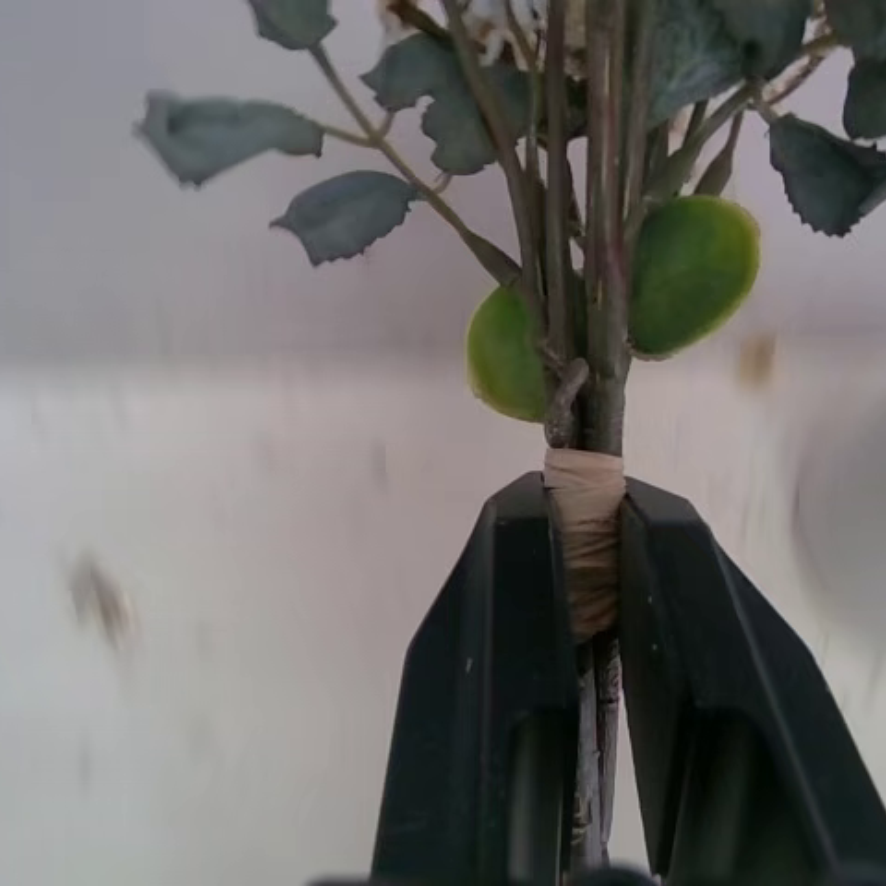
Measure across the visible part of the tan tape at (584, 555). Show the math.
Actual span ~ 2.4 cm
Edges: (584, 451), (584, 641)
Span in pixels = 641 - 451 = 190 px
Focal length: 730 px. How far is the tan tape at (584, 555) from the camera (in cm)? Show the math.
Depth = focal length * actual span / span in pixels = 730 * 2.4 / 190 = 9.2 cm
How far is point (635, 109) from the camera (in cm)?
9.6
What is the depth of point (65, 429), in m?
0.191
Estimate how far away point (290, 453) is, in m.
0.200
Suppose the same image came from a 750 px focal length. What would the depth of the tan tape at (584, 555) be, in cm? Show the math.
Depth = focal length * actual span / span in pixels = 750 * 2.4 / 190 = 9.5 cm
